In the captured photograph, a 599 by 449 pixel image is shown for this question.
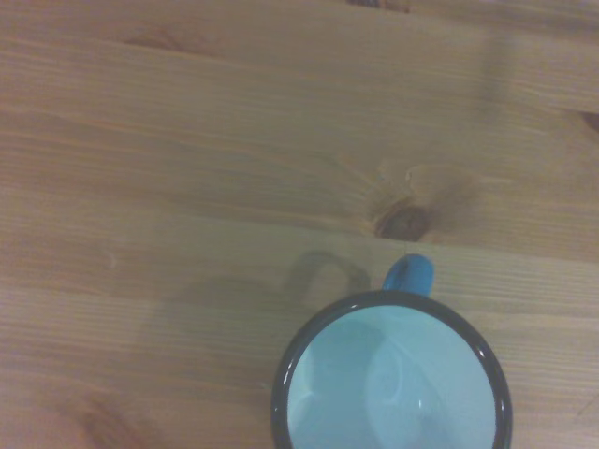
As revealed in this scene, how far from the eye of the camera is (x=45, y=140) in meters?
0.30

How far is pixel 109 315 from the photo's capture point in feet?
0.93

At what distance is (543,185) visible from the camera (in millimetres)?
325

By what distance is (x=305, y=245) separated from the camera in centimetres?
30.2

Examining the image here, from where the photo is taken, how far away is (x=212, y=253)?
0.30 meters

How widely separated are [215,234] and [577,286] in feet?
0.64

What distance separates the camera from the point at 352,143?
318 millimetres

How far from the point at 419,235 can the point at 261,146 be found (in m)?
0.10

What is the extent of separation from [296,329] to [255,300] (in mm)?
26

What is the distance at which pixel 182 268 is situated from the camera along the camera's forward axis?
0.961 ft

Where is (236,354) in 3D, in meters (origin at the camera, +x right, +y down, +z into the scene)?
(-0.031, 0.063, 0.287)

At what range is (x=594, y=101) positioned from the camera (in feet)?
1.12

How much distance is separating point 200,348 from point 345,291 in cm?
7.9

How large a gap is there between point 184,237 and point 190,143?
0.169 ft

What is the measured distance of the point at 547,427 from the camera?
11.57 inches

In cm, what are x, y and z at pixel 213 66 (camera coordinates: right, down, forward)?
(-4.6, -8.9, 32.0)

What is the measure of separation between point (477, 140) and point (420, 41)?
0.07 meters

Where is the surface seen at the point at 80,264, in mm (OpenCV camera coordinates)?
(-108, 18, 288)
